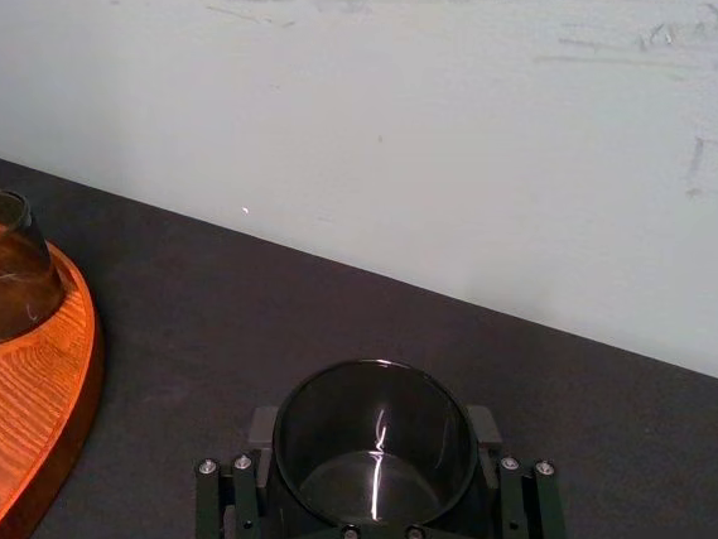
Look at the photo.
Q: Let me know the depth of pixel [711, 371]. [centimetres]
A: Roughly 28.3 cm.
Q: Checking: how far is pixel [193, 130] from pixel [131, 52] (centimetres)?
A: Roughly 6.4 cm.
Q: How much distance separates the camera from pixel [44, 15] (centimetres)?
A: Roughly 35.3 cm.
Q: Q: distance between pixel [44, 15] and pixel [711, 371] (centimetres)?
A: Roughly 49.5 cm.
Q: farther from camera: pixel [258, 360] or pixel [193, 130]?
A: Pixel [193, 130].
Q: Pixel [131, 52] vs pixel [417, 468], which is nearer the lens?
A: Pixel [417, 468].
Q: i need the depth for pixel [350, 480]
[centimetres]
A: Roughly 18.9 cm.
